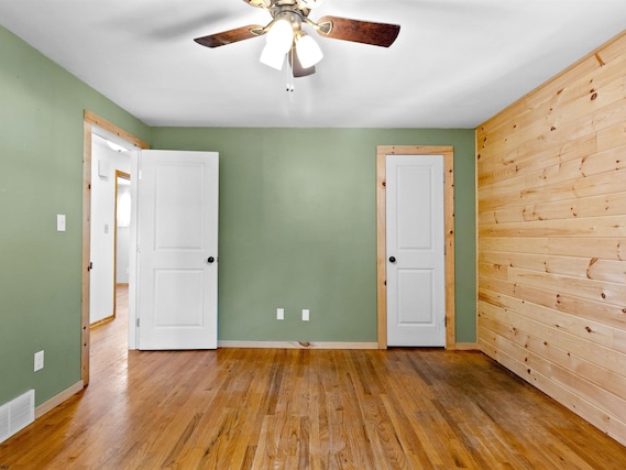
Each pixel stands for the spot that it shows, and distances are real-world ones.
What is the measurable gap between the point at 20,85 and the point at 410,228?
339 cm

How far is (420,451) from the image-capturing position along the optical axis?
1900 mm

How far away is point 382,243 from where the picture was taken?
3.69 m

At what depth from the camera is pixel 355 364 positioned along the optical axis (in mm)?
3210

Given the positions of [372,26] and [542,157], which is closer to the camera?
[372,26]

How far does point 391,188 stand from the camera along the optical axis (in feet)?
12.2

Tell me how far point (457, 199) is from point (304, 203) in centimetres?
166

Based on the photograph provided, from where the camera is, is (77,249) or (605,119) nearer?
(605,119)

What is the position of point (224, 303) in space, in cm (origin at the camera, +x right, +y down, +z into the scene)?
(-96, 75, 373)

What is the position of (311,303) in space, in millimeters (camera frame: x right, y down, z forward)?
(-11, 745, 3723)

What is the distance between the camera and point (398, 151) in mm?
3701

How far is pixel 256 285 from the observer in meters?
3.73

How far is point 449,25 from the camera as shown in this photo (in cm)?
194

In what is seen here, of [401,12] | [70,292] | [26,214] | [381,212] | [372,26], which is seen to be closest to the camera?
[372,26]

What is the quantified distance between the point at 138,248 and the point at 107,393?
4.83 ft

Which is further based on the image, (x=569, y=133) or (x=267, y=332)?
(x=267, y=332)

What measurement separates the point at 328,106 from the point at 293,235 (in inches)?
54.4

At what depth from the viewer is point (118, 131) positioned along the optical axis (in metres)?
3.12

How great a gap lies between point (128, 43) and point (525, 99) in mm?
3040

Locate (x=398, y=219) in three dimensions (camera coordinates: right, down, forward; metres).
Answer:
(0.93, -0.17, 3.70)

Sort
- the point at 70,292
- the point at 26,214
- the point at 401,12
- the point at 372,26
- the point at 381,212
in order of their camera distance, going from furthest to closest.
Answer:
the point at 381,212 > the point at 70,292 > the point at 26,214 > the point at 401,12 > the point at 372,26

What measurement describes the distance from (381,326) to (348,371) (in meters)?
0.79

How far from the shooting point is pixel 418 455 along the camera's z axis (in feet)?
6.13
